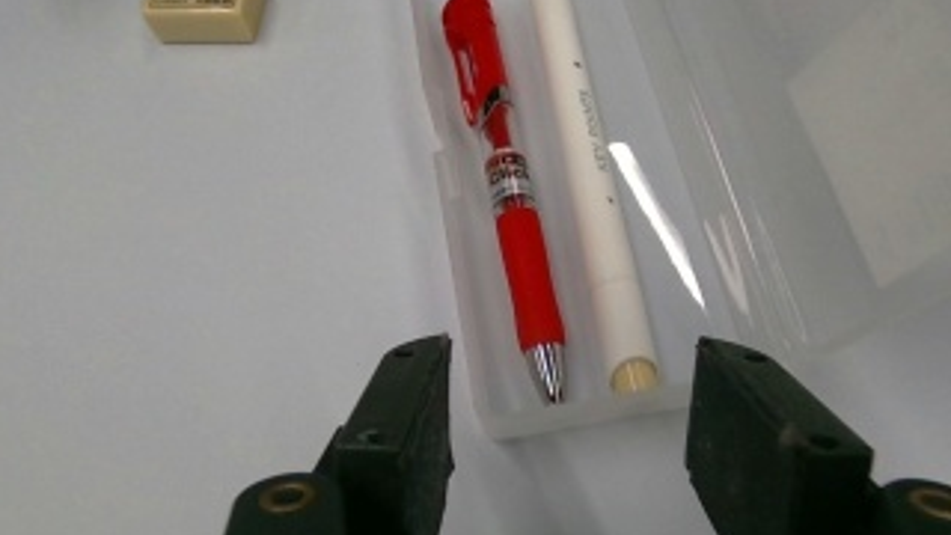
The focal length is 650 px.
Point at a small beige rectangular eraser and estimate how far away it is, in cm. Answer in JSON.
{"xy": [200, 13], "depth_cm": 20.0}
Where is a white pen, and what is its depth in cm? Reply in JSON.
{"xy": [625, 331], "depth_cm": 15.2}
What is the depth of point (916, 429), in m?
0.15
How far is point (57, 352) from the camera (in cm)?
16.9
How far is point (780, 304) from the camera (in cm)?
16.4
